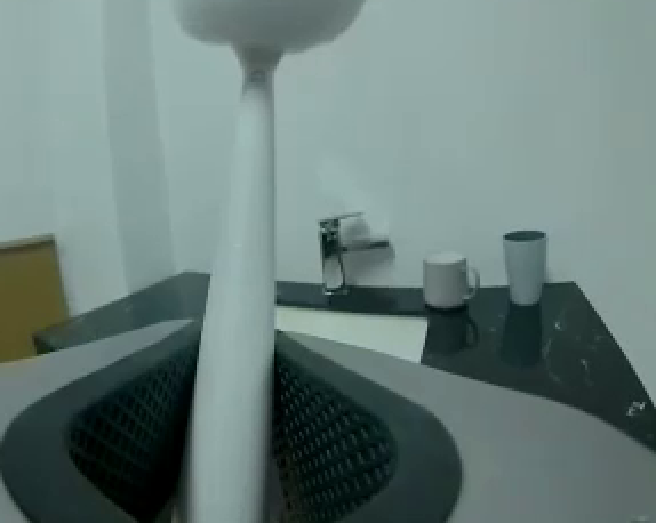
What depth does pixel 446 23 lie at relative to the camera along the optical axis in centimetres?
70.0

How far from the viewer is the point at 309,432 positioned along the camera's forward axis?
95 mm

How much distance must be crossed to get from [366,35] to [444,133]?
1.037 feet

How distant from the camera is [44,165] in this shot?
3.161 feet

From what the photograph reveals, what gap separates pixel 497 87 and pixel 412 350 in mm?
593

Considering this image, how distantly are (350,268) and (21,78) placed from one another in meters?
1.309

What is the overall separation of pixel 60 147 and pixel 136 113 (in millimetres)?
330

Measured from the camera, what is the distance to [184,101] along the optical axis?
969 millimetres

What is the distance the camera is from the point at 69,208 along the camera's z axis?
0.988m

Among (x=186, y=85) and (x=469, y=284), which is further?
(x=186, y=85)

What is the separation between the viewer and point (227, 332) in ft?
0.344

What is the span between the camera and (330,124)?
0.862m

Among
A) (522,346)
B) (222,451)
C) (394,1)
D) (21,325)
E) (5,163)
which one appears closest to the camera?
(222,451)

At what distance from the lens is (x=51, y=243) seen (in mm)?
1044

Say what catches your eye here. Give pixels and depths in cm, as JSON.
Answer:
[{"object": "handle", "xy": [241, 316], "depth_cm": 10.7}]

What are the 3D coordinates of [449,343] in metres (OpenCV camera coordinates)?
(0.219, 0.153, 0.660)

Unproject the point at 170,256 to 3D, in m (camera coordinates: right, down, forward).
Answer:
(-0.542, 0.005, 1.143)

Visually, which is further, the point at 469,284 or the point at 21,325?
the point at 21,325
